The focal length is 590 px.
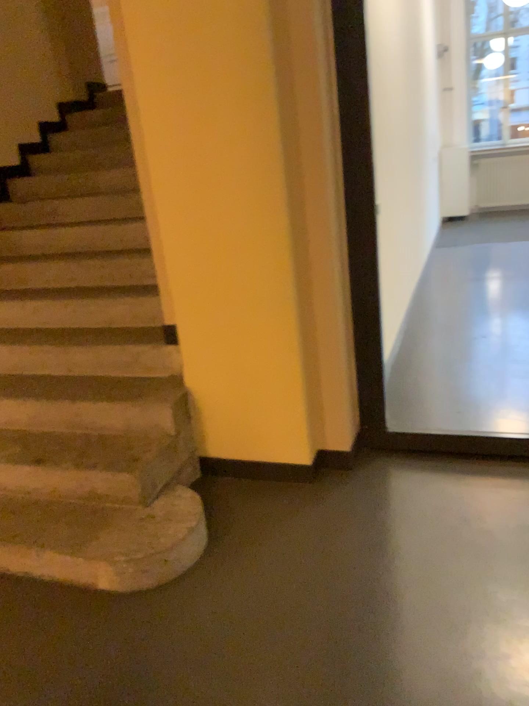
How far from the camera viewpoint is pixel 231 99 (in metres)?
2.16

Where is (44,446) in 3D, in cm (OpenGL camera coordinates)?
(-96, -45, -260)

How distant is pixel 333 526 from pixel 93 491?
0.97 meters

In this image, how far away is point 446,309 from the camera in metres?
4.73

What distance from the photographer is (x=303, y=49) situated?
2.15 meters

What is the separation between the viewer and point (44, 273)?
3551mm

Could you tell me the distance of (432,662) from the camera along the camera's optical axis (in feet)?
5.45

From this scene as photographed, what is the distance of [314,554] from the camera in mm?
2146

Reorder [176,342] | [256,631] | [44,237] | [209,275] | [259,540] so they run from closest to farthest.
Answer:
[256,631], [259,540], [209,275], [176,342], [44,237]

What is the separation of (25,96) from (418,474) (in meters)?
4.12

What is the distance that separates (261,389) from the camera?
2527 mm

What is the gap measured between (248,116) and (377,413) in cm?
146

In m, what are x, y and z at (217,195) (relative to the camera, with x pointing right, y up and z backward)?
(-0.18, 0.58, -2.30)

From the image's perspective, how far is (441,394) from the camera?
326 centimetres

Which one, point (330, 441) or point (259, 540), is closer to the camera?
point (259, 540)

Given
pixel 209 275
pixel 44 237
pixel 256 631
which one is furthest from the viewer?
pixel 44 237

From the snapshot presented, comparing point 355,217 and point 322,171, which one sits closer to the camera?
point 322,171

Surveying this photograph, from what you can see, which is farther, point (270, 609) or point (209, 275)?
point (209, 275)

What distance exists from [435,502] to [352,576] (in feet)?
1.78

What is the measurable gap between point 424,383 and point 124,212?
2191mm

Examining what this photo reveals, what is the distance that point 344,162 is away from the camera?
238cm

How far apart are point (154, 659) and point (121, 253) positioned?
2346 millimetres

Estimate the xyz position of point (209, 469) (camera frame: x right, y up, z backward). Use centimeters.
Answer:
(-25, -57, -273)
